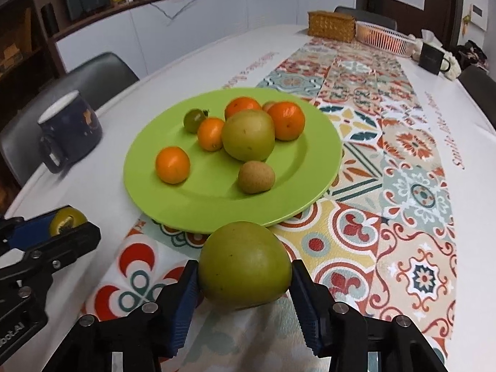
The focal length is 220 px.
[request] If you faced the camera, which of your ears, left or right, would be farther from the dark mug at [70, 127]?
[reply] left
[request] If the dark mug at [70, 127] and the big yellow-green fruit at [244, 265] were towed in a line straight toward the camera, would the big yellow-green fruit at [244, 265] be in front?
[reply] yes
[request] In a horizontally flipped copy of this photo, which side would the dark mug at [70, 127] be on compared with the big yellow-green fruit at [244, 265], right or left?
[reply] right
[request] With y measured downward from the top of the image, whose center has the lower y number, the smaller orange at [171, 163] or the big yellow-green fruit at [244, 265]?
[reply] the smaller orange
[request] Left or right: which direction should I push the smaller orange at [171, 163] to close its gap with the photo's centre line?
[reply] right
